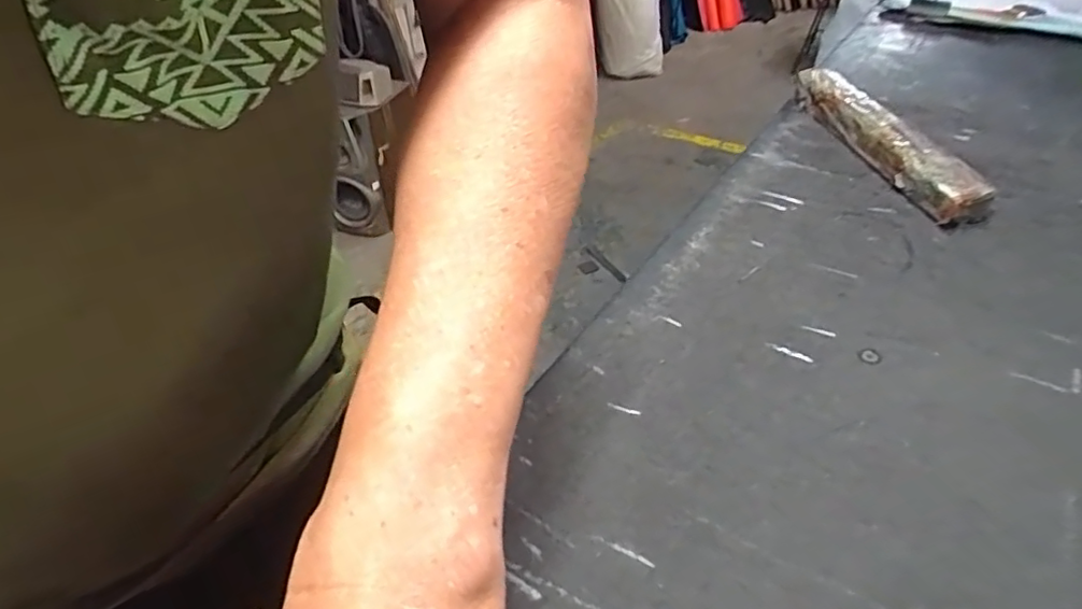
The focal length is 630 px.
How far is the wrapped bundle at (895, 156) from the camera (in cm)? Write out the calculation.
Endpoints: (804, 70), (983, 219)
Actual span ≈ 21.4 cm
Span in the image = √((983 - 804)² + (219 - 70)²) = 233 px
Depth = focal length · actual span / span in the image = 630 · 21.4 / 233 = 57.9 cm
